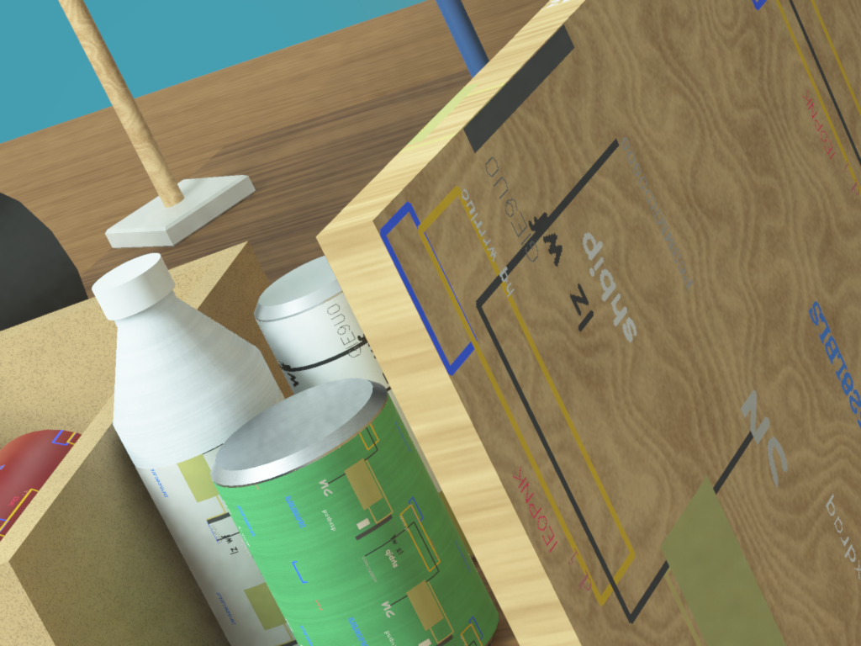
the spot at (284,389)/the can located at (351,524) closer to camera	The can located at (351,524).
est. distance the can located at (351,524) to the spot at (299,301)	120 mm.
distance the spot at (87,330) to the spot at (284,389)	104 mm.
